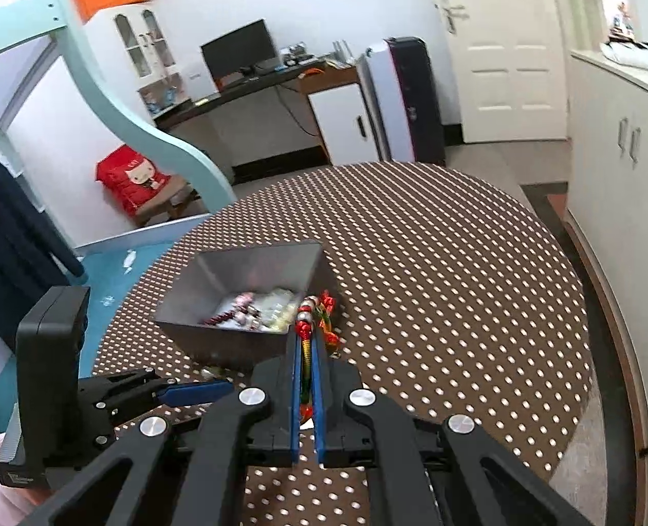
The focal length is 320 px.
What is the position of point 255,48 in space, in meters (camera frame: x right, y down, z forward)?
(-0.432, -1.413, 1.707)

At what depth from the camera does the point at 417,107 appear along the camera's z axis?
4.968 feet

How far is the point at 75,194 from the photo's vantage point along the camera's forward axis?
1.320m

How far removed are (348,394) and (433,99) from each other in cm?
175.7

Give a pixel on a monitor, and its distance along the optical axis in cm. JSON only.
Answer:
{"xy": [242, 50], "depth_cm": 171.6}

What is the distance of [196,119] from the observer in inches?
82.51

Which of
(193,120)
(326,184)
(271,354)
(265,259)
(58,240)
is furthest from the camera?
(193,120)

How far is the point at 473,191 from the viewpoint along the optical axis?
0.355 m

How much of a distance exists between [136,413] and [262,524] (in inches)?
4.53

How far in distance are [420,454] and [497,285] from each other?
0.741 feet

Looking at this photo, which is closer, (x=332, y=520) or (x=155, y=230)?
(x=332, y=520)

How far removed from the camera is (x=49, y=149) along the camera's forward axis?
1.115 m

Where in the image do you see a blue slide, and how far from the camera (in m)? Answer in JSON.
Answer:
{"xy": [124, 117], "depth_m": 0.739}

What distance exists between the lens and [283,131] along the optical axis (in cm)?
222.9

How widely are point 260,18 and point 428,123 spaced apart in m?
1.299

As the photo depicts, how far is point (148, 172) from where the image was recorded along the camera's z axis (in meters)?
1.674

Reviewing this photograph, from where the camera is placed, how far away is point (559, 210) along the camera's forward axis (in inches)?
48.04

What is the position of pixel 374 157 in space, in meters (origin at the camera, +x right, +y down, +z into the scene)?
(0.276, -0.566, 1.632)

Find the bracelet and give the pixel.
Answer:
(312, 317)

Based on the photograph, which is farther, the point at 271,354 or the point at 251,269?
the point at 251,269

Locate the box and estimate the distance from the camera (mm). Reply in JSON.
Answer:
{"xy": [252, 292], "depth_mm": 328}
